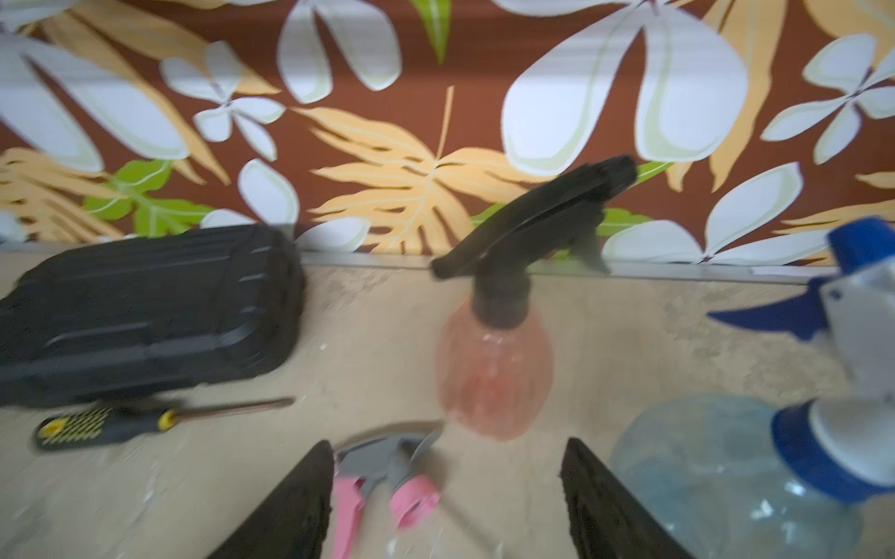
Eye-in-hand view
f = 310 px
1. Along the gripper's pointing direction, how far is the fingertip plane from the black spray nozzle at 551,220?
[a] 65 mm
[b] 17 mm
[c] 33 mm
[a]
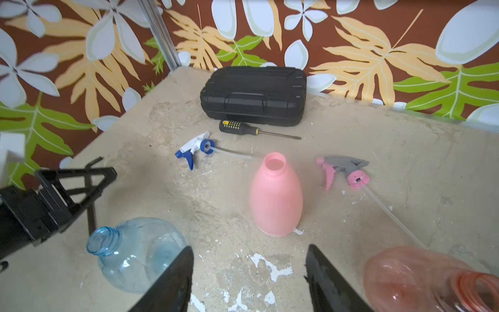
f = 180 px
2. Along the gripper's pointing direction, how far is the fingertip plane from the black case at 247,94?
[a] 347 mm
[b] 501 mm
[a]
